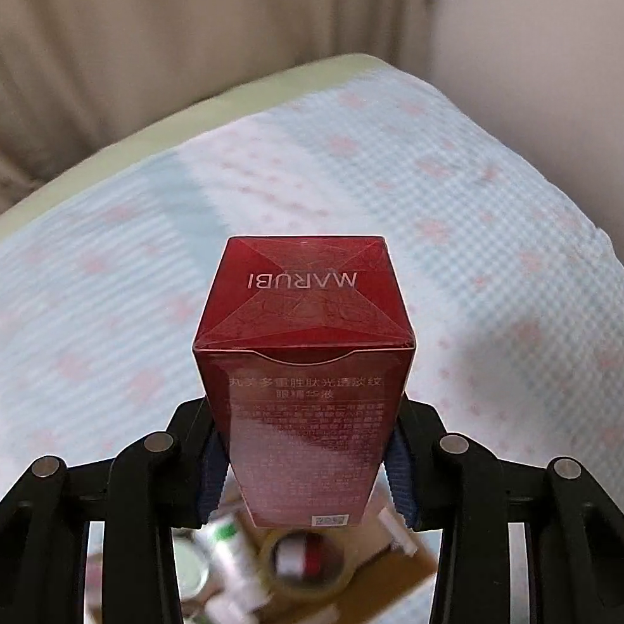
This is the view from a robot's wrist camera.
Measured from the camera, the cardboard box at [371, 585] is 29 cm away.
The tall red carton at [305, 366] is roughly 4 cm across.
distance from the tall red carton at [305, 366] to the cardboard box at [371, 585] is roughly 36 cm
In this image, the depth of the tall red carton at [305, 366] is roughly 7 cm.
